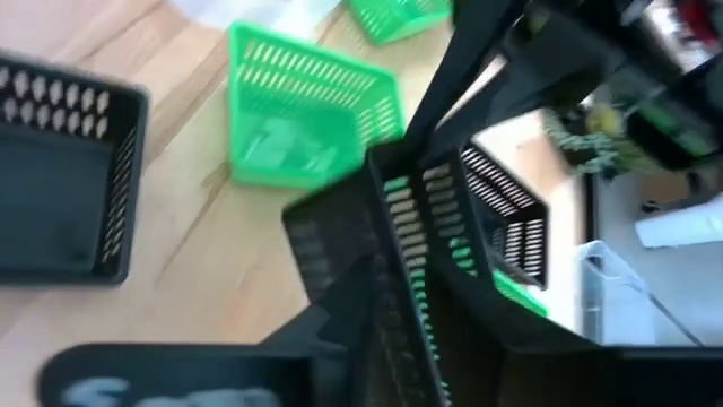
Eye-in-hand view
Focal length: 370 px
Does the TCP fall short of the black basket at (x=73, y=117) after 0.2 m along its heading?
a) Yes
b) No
b) No
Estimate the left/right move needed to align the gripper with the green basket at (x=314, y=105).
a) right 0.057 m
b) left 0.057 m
b) left 0.057 m
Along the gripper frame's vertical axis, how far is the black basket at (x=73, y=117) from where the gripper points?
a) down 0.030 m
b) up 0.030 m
b) up 0.030 m
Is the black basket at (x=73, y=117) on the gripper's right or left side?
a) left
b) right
a) left
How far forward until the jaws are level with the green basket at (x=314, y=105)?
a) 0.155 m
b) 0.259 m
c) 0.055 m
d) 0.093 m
b) 0.259 m
